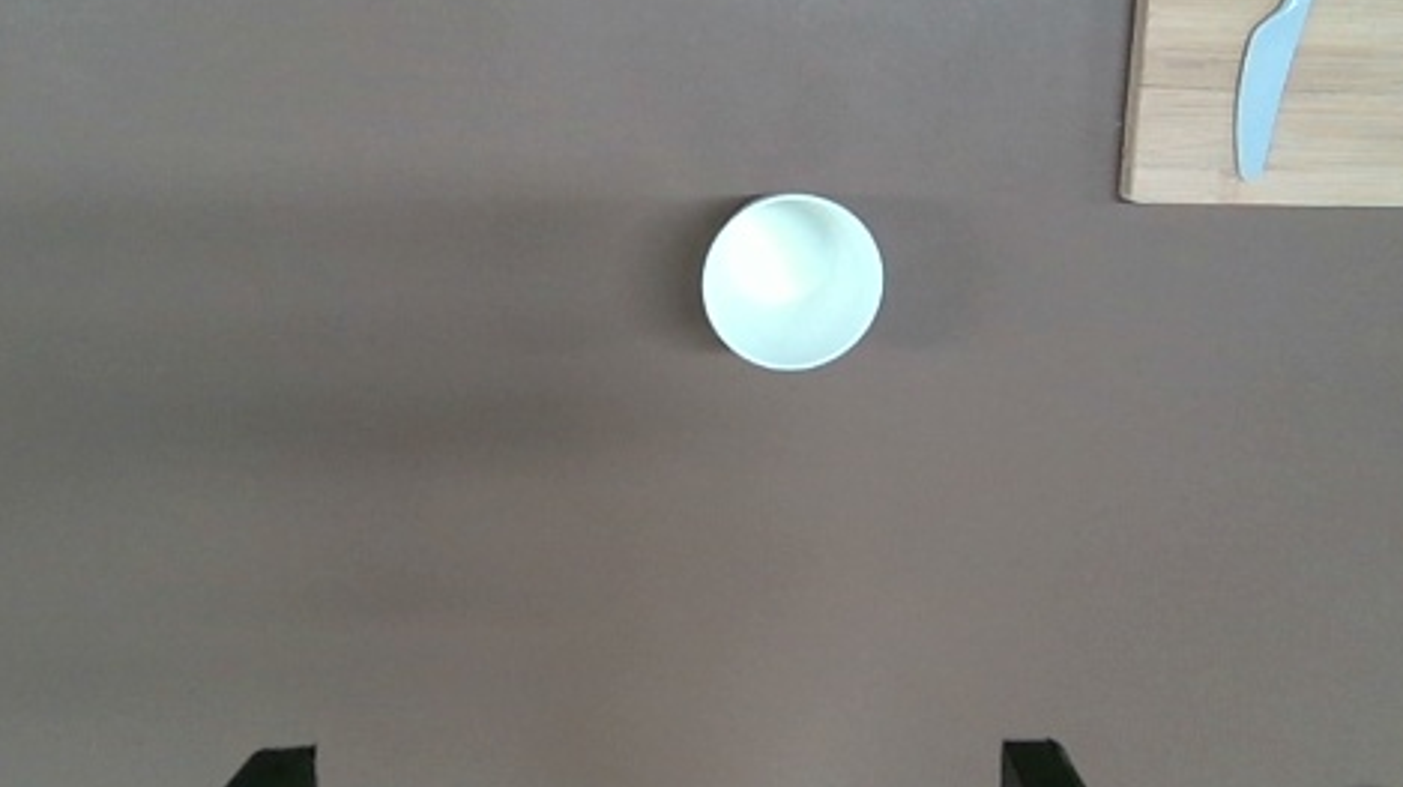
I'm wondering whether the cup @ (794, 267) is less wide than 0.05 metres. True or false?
False
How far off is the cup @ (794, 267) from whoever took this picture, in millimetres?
561 millimetres
